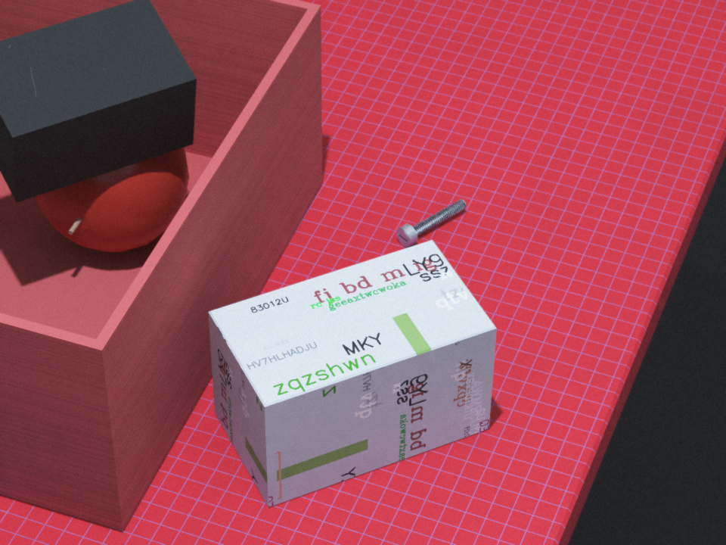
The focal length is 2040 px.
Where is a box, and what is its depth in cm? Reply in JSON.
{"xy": [352, 371], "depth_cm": 92.1}
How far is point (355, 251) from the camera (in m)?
1.082
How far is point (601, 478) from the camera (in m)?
2.106
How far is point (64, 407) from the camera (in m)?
0.895
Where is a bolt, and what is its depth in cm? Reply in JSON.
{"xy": [412, 232], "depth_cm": 107.8}
